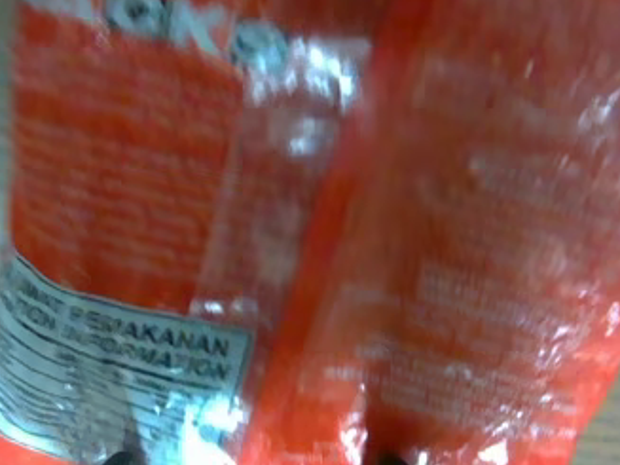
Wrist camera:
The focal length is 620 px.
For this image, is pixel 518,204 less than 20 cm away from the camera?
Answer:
yes
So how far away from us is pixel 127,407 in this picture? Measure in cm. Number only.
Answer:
10.2
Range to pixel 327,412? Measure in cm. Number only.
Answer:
10.7
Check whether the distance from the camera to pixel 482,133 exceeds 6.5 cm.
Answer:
yes
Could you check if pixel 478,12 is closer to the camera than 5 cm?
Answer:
no
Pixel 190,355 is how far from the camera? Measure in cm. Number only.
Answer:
10.0
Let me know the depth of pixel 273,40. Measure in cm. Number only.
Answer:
8.8
